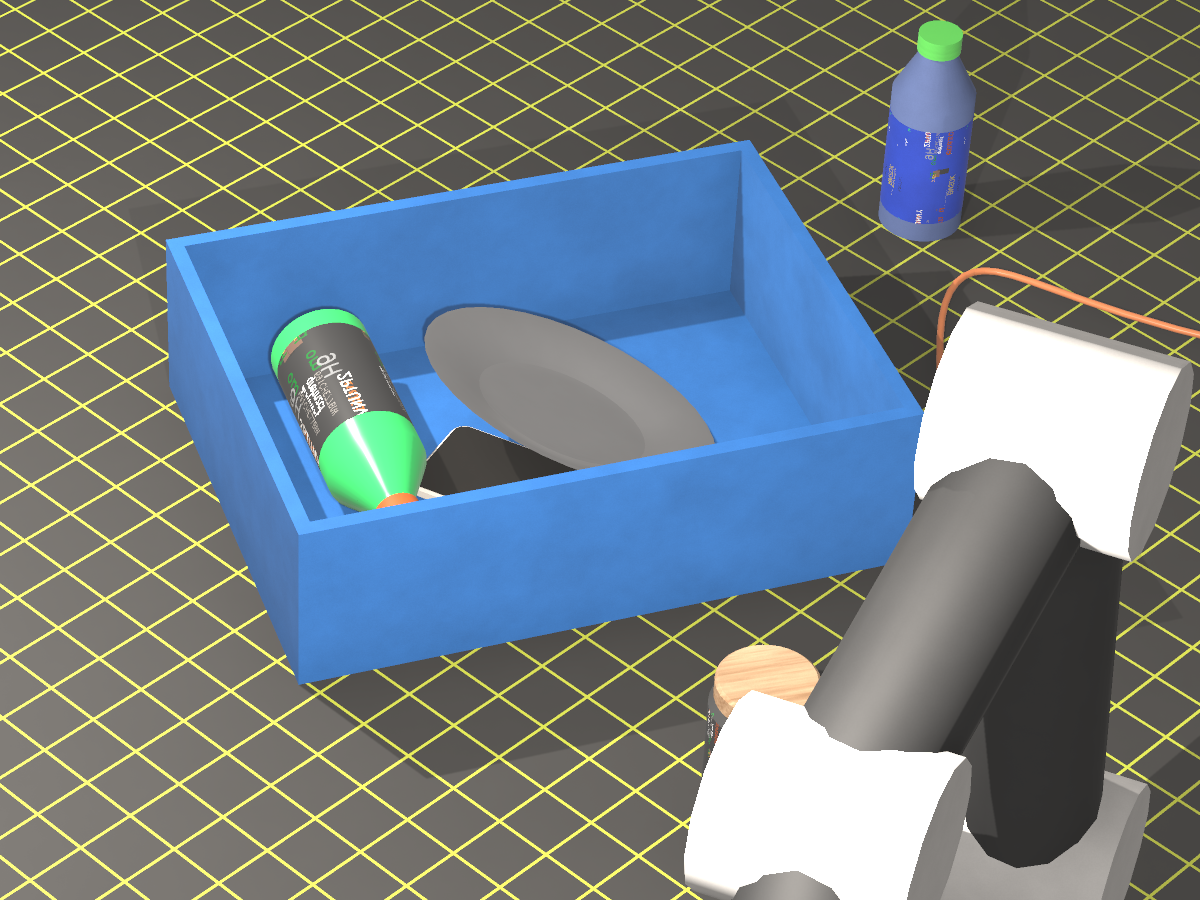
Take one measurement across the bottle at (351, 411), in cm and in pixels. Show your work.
Physical size ≈ 6.5 cm
Endpoints: (304, 434), (396, 391)
Apparent size = √((396 − 304)² + (434 − 391)²) = 102 px
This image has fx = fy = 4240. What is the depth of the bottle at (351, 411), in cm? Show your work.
Depth = focal length × physical size ÷ apparent size = 4240 × 6.5 ÷ 102 = 270.2 cm
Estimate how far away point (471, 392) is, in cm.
268.5
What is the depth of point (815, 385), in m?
2.75
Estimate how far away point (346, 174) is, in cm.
297.1
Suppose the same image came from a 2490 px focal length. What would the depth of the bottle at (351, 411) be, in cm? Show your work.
Depth = focal length × physical size ÷ apparent size = 2490 × 6.5 ÷ 102 = 158.7 cm
